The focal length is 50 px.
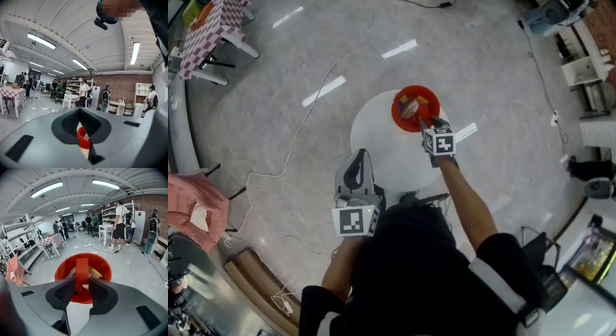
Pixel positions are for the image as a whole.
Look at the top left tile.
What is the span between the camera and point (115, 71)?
270.2 centimetres

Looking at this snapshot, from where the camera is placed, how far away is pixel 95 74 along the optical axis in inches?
154.31

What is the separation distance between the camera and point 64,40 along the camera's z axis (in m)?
1.396

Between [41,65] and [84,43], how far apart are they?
12.078ft

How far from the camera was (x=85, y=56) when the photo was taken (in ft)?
7.907

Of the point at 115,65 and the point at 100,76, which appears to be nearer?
the point at 115,65

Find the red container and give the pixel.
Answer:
[82,139]

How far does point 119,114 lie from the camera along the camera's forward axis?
7.445 feet

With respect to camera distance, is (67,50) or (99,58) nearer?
(67,50)

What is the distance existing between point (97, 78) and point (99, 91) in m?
1.283

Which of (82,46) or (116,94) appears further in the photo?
(116,94)

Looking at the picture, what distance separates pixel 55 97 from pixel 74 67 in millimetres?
3004

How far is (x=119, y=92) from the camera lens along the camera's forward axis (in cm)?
273.2

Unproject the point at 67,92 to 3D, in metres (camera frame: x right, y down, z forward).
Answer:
(-1.665, 0.805, 4.676)

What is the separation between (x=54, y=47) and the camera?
136.7 cm

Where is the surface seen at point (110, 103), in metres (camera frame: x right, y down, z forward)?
(1.501, 1.081, 2.518)

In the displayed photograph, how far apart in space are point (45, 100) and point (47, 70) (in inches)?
141.16

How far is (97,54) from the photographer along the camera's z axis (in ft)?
6.747
